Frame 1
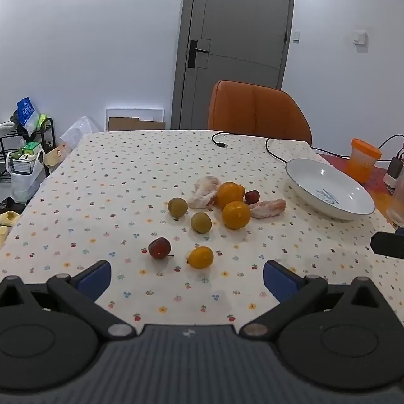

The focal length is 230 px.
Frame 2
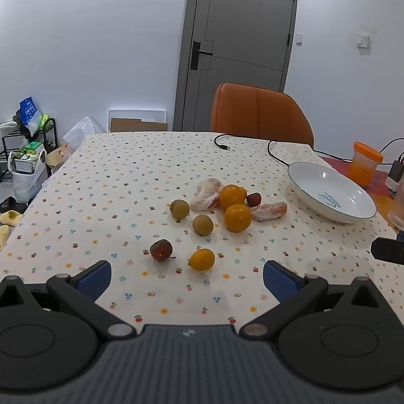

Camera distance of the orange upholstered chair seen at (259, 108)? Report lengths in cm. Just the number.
80.4
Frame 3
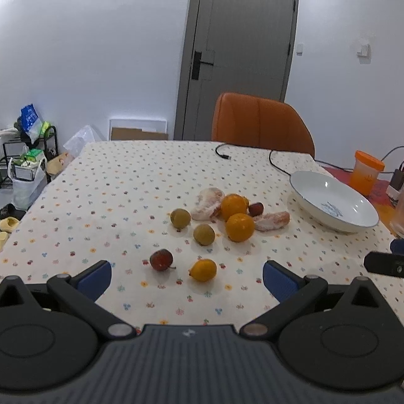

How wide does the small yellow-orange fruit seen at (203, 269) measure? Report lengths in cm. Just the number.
3.0
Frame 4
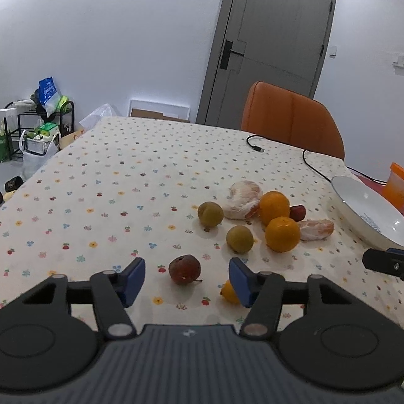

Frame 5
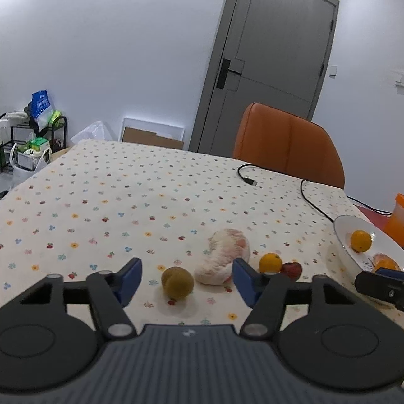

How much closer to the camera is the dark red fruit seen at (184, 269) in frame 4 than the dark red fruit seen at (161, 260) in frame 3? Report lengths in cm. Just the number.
6.7
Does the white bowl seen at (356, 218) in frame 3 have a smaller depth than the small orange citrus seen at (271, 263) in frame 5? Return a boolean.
false
